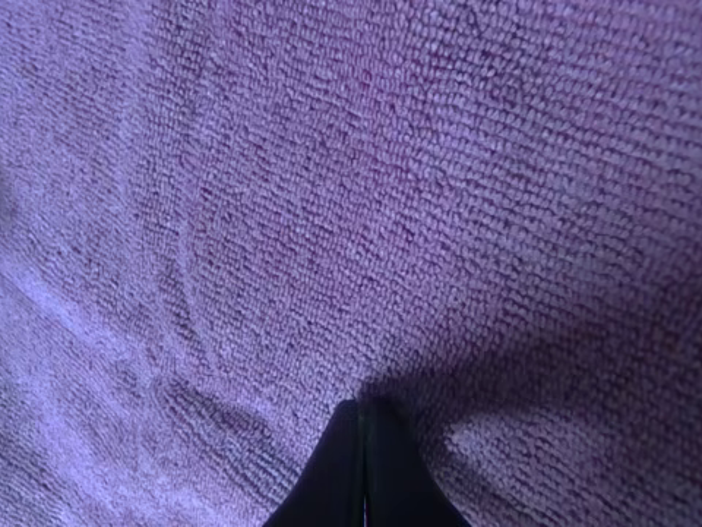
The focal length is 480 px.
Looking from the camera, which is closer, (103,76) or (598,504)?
(598,504)

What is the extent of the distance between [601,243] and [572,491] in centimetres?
4.1

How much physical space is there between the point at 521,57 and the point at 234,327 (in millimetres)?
80

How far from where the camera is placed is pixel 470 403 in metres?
0.08

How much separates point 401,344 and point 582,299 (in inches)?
1.29

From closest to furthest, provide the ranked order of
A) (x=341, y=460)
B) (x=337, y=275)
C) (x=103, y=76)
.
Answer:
(x=341, y=460) < (x=337, y=275) < (x=103, y=76)

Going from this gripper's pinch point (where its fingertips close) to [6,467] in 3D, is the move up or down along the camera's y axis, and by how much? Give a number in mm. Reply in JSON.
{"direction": "down", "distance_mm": 38}

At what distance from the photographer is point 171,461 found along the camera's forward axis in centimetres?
13.0

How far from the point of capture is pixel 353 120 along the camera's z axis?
0.09 meters

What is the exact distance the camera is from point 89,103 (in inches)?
4.93

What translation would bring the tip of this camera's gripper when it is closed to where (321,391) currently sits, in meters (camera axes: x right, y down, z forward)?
(-0.008, -0.007, 0.006)

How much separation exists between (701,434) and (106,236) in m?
0.14

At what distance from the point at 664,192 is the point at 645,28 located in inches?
0.88

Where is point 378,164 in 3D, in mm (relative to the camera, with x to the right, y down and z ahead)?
(5, -18, 86)

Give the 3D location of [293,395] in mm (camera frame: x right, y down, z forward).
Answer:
(-13, 29, 105)

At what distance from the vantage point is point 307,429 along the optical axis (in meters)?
0.10

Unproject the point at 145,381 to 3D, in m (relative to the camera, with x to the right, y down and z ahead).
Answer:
(-0.056, 0.032, 0.131)

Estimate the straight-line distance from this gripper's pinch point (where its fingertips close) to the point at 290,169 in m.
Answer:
0.06

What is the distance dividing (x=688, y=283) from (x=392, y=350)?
49 millimetres

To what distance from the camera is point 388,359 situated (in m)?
0.09

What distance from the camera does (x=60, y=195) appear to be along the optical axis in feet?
0.45

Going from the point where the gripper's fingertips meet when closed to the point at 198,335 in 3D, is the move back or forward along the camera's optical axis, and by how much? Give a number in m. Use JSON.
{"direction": "forward", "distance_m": 0.022}

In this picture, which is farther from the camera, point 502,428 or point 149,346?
point 149,346

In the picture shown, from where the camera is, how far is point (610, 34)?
65 mm

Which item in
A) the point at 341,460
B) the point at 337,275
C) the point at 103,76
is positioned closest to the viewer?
the point at 341,460

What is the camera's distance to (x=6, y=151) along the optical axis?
0.490ft
